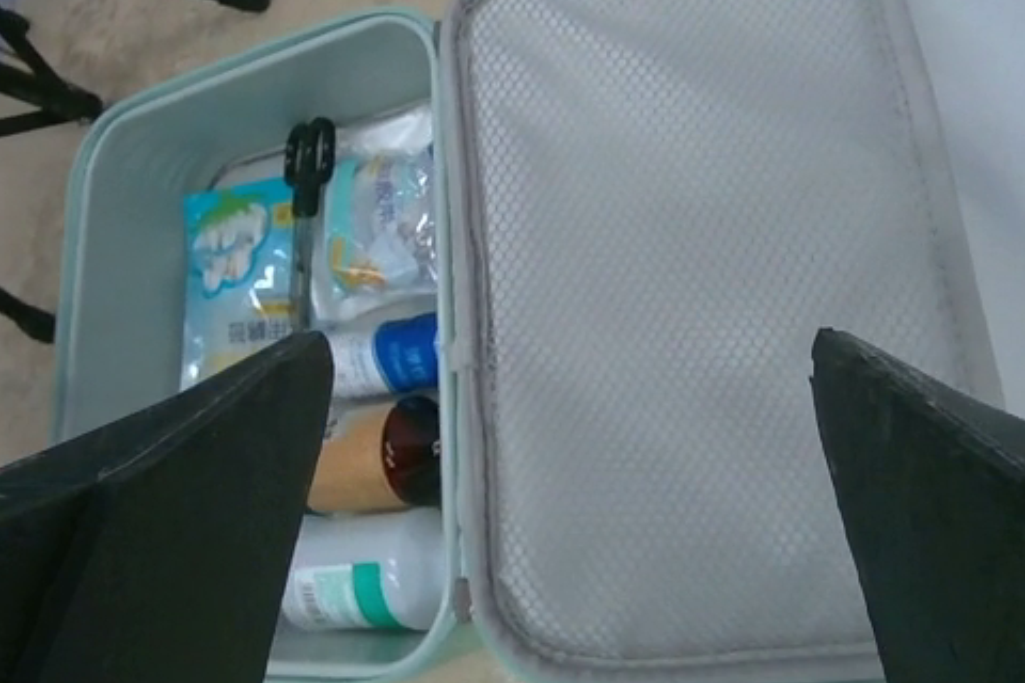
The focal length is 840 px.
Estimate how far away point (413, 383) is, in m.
0.352
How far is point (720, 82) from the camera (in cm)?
27.9
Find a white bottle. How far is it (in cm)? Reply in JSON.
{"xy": [368, 568], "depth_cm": 32.2}
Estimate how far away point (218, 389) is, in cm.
11.2
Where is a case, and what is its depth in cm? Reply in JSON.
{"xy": [742, 129], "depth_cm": 27.5}
